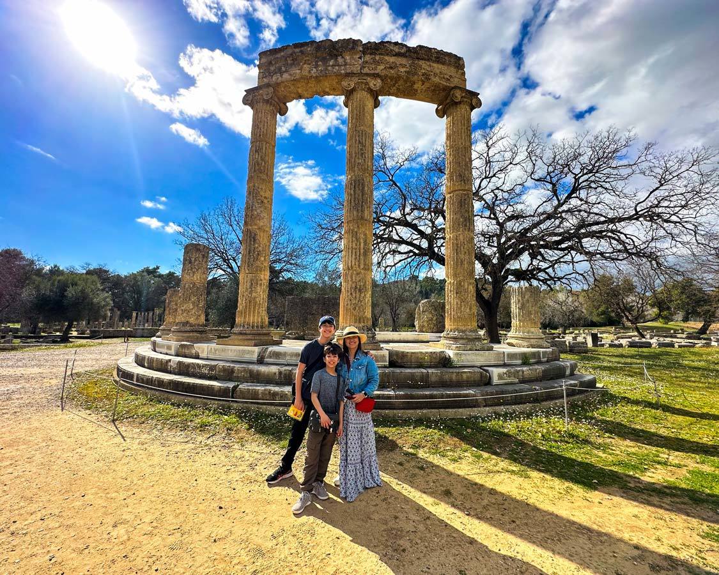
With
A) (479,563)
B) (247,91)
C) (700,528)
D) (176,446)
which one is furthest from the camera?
(247,91)

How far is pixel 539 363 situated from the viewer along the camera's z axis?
754 centimetres

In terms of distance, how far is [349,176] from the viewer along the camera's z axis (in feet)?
25.7

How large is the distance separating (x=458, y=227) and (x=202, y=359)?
281 inches

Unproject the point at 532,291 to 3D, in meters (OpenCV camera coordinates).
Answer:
(5.35, 0.13, 9.51)

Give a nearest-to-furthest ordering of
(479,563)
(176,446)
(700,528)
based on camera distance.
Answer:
(479,563) < (700,528) < (176,446)

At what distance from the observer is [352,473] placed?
3.08m

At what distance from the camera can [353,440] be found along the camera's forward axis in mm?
3111

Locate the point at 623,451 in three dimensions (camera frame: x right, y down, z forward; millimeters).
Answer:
(3671, 2280, 4266)

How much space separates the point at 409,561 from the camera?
225 centimetres

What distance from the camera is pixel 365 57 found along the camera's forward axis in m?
8.16

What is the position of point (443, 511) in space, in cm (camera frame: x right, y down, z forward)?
(79, 210, 287)

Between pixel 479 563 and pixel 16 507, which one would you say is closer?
pixel 479 563

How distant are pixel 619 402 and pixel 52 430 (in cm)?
1059

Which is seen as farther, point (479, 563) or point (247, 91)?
point (247, 91)

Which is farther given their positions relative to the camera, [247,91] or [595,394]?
[247,91]

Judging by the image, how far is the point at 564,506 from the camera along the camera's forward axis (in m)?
2.96

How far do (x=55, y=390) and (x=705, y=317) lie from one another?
48.6 m

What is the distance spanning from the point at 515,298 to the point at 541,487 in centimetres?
722

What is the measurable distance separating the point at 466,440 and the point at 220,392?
14.6 ft

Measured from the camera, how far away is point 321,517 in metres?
2.74

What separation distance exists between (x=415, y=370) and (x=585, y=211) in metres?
11.9

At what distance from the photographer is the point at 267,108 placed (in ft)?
28.8
